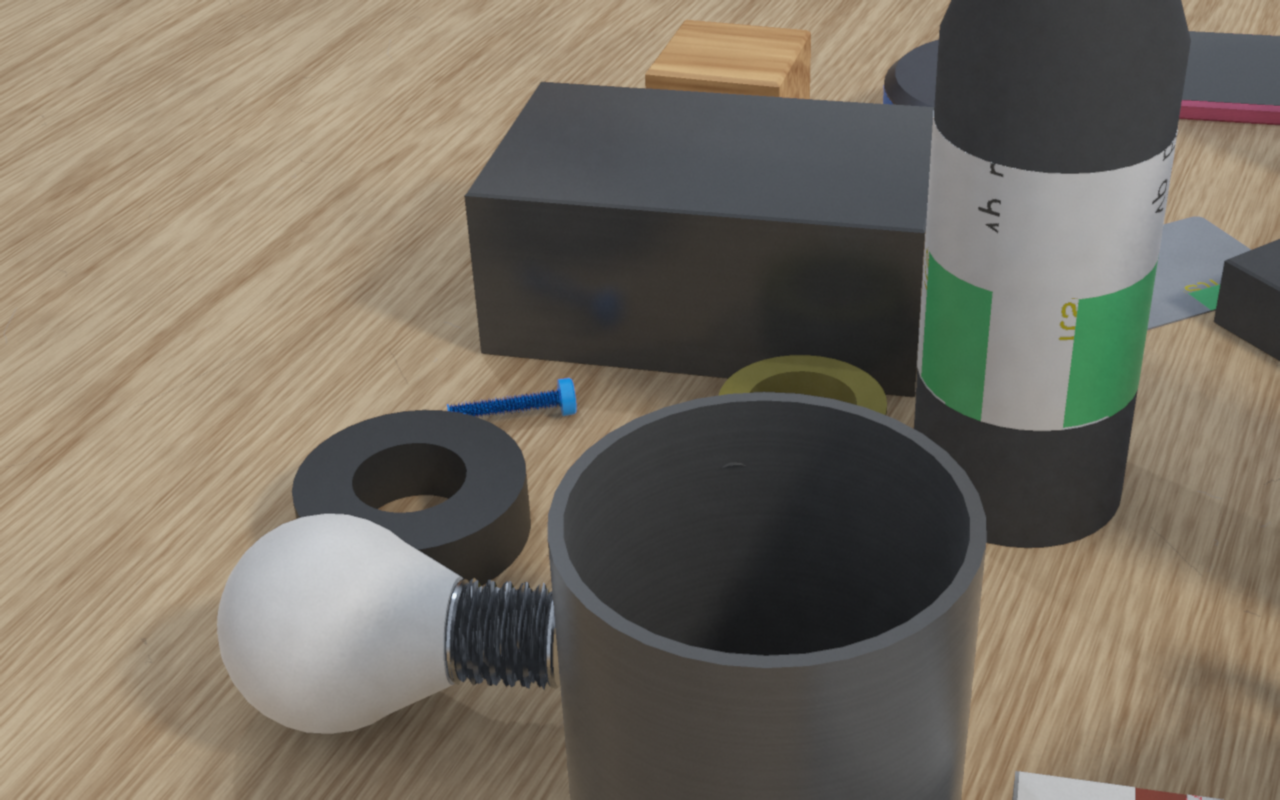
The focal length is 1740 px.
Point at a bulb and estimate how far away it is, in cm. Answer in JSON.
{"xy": [370, 626], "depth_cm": 40.1}
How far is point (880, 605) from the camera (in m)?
0.38
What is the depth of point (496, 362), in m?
0.56
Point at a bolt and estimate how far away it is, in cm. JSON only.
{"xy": [527, 402], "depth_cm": 53.3}
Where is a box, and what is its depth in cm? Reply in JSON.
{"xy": [703, 232], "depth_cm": 52.2}
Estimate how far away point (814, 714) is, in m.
0.30
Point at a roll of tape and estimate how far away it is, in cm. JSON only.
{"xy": [429, 468], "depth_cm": 50.2}
